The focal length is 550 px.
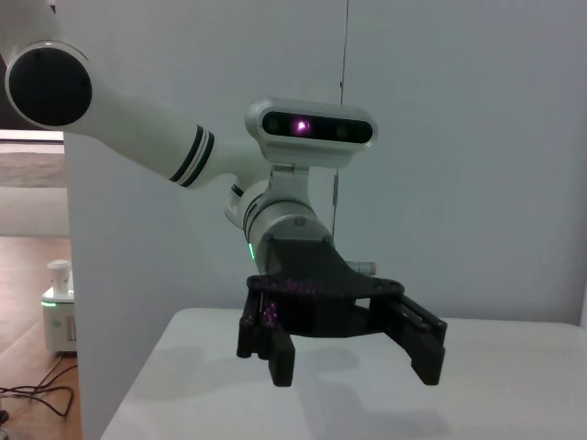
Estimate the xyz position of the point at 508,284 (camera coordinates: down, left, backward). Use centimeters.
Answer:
(8.9, -29.8, -79.9)

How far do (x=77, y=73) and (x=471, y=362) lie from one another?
0.54 m

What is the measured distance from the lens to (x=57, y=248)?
2729 millimetres

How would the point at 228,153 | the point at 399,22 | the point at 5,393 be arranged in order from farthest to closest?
the point at 5,393, the point at 399,22, the point at 228,153

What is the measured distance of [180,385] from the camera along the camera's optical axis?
1.892 feet

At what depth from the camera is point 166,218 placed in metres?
0.75

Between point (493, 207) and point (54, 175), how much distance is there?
3343mm

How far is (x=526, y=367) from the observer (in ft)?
2.22

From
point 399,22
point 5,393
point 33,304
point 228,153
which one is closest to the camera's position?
point 228,153

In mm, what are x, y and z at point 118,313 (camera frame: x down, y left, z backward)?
(129, 255, -788)

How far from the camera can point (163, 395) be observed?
21.94 inches

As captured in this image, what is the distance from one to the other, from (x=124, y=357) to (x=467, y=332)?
0.48 metres

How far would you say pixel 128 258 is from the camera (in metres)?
0.77

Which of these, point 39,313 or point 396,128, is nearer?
point 396,128

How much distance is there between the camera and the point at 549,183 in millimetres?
762

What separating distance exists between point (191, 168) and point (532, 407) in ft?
1.41

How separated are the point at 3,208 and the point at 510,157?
9.428 feet

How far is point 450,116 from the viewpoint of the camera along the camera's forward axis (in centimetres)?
73.2

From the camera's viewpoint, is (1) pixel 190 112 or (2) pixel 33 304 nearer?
(1) pixel 190 112

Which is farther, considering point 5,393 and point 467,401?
point 5,393

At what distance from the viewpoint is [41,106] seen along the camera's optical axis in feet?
1.23

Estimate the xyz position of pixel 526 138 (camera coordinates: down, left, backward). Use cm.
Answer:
(-11.1, -30.2, -74.5)

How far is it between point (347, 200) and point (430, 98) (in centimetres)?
17.1
